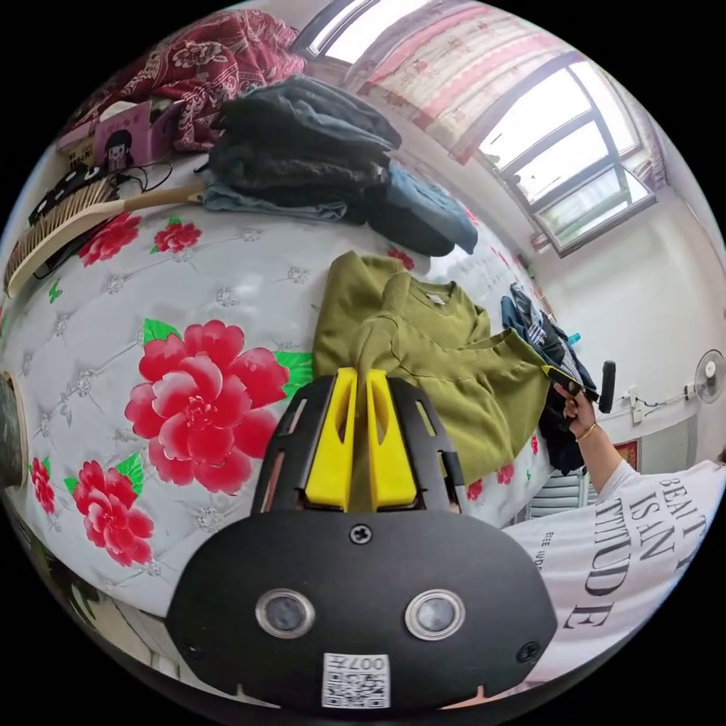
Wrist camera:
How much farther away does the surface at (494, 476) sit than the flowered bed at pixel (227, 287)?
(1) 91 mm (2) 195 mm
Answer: 2
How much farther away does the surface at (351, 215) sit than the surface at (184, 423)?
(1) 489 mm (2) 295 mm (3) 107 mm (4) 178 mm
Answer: 2
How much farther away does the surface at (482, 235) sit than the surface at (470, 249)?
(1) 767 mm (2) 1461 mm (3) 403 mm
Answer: 1
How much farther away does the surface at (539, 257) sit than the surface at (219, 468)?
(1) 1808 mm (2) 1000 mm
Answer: 1
